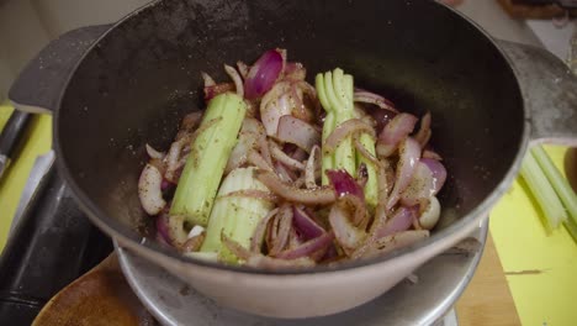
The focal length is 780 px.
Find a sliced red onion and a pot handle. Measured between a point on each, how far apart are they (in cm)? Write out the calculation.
Sliced red onion: pixel (295, 192), depth ≈ 47.9 cm
Pot handle: pixel (52, 71), depth ≈ 47.8 cm
Offset in the image plane ≈ 16.6 cm
Depth offset = 47.9 - 47.8 = 0.1 cm
Total distance = √(offset in the image plane² + depth offset²) = √(16.6² + 0.1²) = 16.6 cm
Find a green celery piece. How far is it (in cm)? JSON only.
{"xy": [208, 158], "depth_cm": 51.4}
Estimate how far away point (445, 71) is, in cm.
51.8
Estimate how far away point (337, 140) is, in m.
0.514
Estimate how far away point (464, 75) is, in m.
0.502
